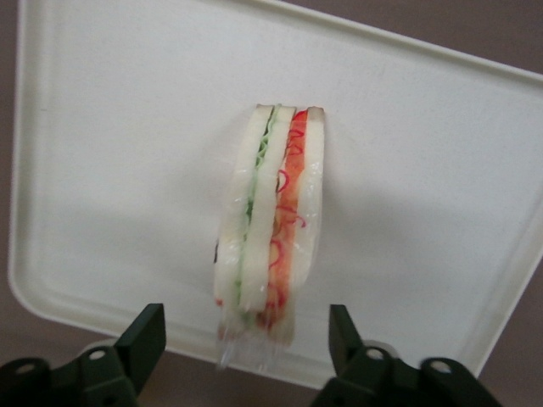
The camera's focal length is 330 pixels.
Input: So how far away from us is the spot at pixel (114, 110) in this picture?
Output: About 228 millimeters.
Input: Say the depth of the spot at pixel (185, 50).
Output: About 214 millimeters.
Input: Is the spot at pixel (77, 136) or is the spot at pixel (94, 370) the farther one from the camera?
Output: The spot at pixel (77, 136).
